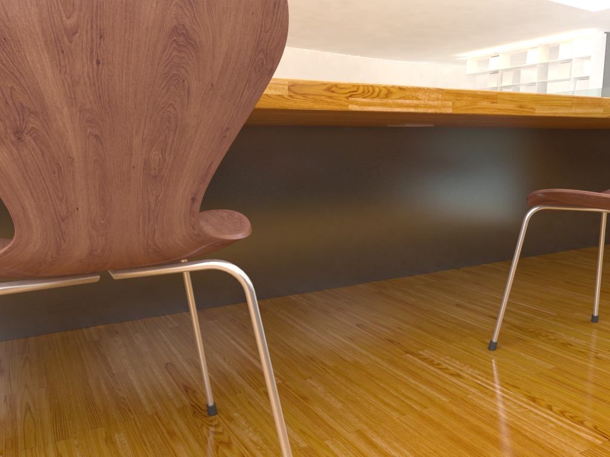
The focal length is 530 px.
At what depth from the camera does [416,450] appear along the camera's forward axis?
871mm

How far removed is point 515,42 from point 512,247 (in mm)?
8946

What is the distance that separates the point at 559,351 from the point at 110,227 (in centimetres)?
114

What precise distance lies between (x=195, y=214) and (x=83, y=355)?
861 millimetres

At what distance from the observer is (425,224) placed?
2.01m

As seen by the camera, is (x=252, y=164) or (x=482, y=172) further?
(x=482, y=172)

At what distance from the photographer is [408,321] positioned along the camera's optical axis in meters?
1.50

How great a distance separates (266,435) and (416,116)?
72 cm

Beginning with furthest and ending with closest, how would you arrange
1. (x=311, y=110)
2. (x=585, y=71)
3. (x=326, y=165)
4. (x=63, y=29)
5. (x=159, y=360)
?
(x=585, y=71) → (x=326, y=165) → (x=159, y=360) → (x=311, y=110) → (x=63, y=29)

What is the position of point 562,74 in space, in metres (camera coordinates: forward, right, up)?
(9.45, 4.61, 2.76)

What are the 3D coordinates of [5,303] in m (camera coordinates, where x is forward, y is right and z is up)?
(1.36, -0.77, -0.19)

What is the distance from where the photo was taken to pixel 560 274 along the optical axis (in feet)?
6.64

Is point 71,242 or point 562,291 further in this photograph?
point 562,291

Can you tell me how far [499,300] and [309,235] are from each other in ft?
2.12

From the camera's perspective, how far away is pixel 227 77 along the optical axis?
0.56m

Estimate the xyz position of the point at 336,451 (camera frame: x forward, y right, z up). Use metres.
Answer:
(0.87, 0.05, -0.37)

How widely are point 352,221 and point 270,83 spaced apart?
1.04 meters

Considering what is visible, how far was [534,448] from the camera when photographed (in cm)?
87

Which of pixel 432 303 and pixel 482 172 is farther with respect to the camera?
pixel 482 172

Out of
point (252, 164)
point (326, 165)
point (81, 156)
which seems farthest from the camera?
point (326, 165)

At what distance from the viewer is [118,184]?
1.75 ft

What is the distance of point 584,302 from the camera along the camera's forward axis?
5.46 feet

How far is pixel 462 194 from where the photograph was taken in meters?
2.08
